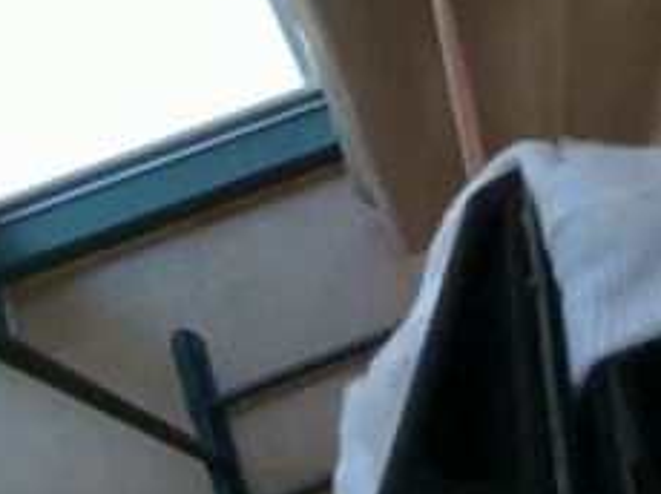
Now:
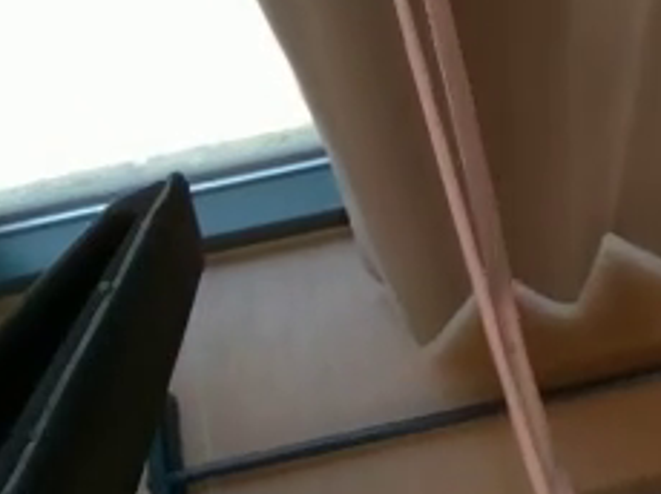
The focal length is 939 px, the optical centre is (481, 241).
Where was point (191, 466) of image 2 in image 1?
[224, 392]
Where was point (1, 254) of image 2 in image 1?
[14, 239]
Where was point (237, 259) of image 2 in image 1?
[232, 212]
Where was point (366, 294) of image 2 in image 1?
[359, 223]
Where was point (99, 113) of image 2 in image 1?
[94, 91]
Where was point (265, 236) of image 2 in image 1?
[256, 188]
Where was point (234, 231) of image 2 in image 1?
[228, 185]
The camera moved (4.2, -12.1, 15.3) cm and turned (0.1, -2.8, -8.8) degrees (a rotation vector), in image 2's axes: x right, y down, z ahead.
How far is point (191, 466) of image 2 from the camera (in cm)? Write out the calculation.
In image 1: (224, 392)
Lens distortion: small
Without the rotation = (224, 392) rotated by (-0.1, 2.8, 8.8) degrees = (253, 355)
Shift in y = 355 - 466 = -111 px
Pixels from centre = 355 - 241 = 114 px
Depth = (focal length × move down - pixels from centre × move ahead) / shift = (939 × (-12.1) - 114 × 15.3) / (-111) = (-11361.9 - 1744.2) / (-111) = -13106.1 / (-111) = 118.1 cm
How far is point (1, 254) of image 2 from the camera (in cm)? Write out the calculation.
In image 1: (14, 239)
Lens distortion: small
Without the rotation = (14, 239) rotated by (-0.1, 2.8, 8.8) degrees = (75, 174)
Shift in y = 174 - 254 = -80 px
Pixels from centre = 174 - 241 = -67 px
Depth = (focal length × move down - pixels from centre × move ahead) / shift = (939 × (-12.1) - (-67) × 15.3) / (-80) = (-11361.9 - (-1025.1)) / (-80) = -10336.8 / (-80) = 129.2 cm
